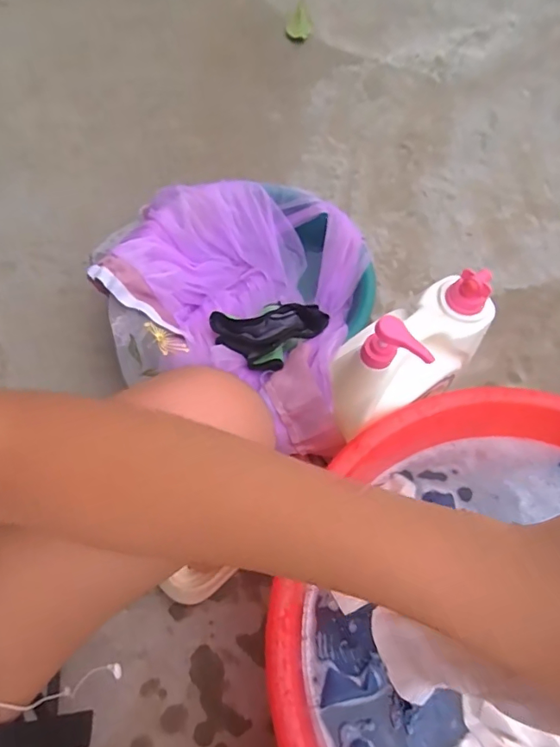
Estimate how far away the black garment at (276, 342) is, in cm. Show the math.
Edges: (214, 336), (329, 321)
True size ≈ 15.5 cm
Size in the image = √((329 - 214)² + (336 - 321)²) = 116 px
Focal length ≈ 490 px
Depth = focal length · true size / size in the image = 490 · 15.5 / 116 = 65.5 cm
